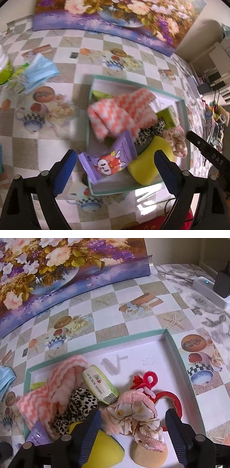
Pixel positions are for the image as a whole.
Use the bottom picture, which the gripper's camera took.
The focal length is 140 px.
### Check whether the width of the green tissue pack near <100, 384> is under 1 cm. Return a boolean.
False

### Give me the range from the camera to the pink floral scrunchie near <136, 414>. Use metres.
0.160 m

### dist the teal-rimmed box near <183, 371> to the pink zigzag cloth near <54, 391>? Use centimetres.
19.8 cm

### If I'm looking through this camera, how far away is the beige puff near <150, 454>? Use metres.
0.167 m

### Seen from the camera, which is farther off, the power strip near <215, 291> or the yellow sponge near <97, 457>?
The power strip

